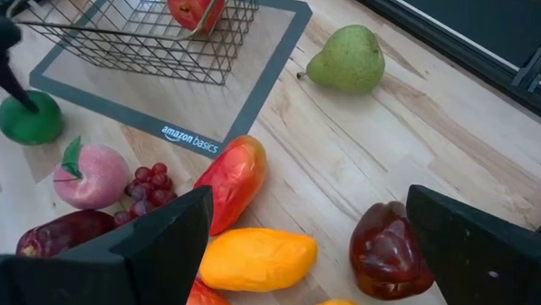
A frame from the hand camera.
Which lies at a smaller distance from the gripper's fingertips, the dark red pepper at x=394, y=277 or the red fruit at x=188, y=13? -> the dark red pepper
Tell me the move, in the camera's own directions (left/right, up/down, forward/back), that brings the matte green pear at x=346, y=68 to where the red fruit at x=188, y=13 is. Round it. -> left: 8 in, up: 4 in, forward: 3 in
